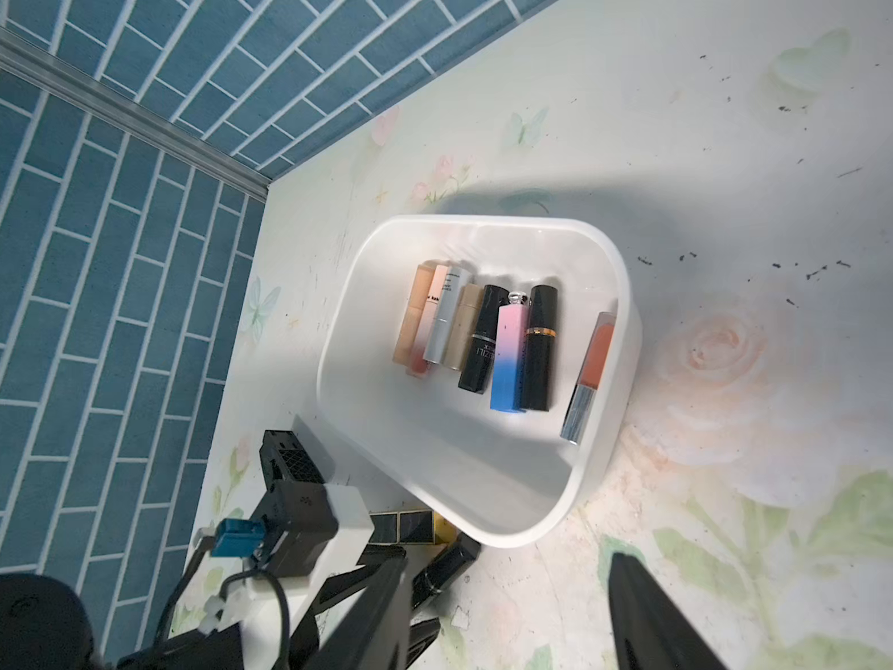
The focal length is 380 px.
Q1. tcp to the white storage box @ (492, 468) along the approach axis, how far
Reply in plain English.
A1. Roughly 15.6cm.

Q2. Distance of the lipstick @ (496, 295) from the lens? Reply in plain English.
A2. It's about 29.3cm away.

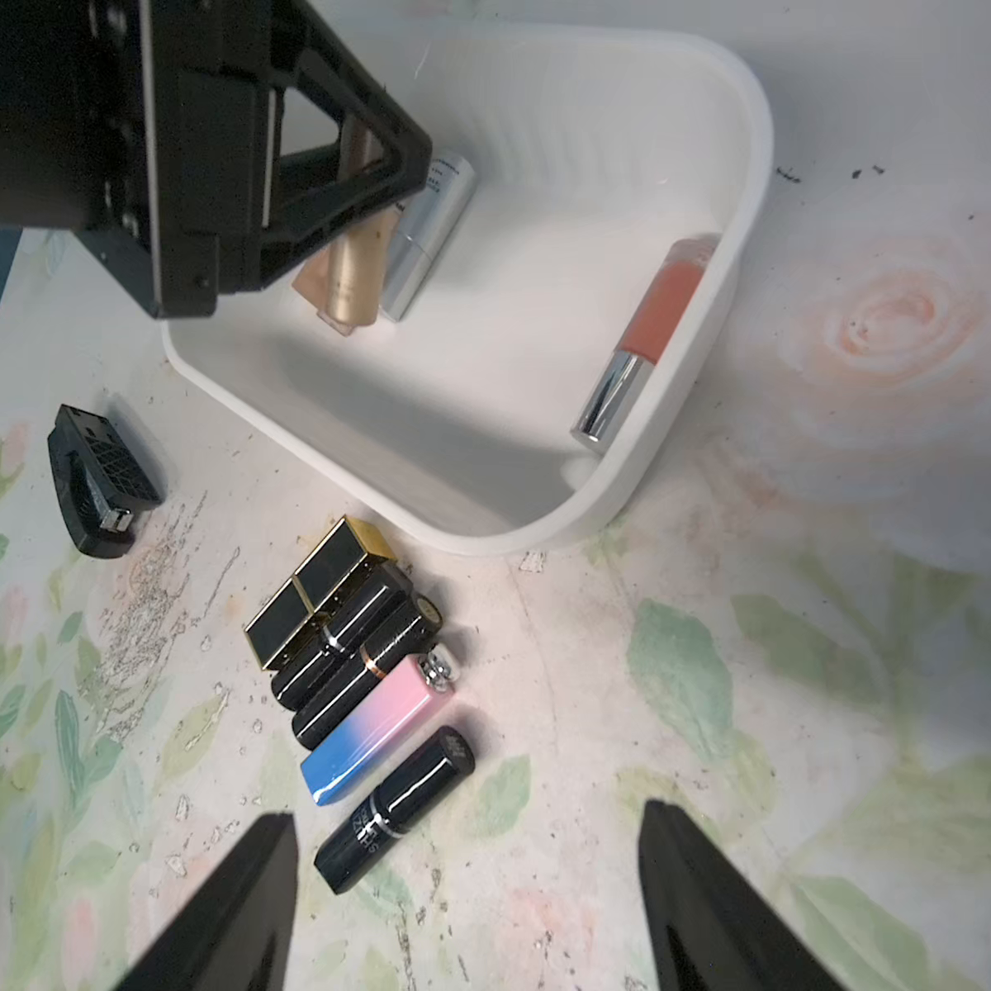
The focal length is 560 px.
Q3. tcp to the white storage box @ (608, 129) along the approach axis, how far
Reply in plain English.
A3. Roughly 20.1cm.

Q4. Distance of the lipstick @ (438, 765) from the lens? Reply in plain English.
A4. It's about 21.0cm away.

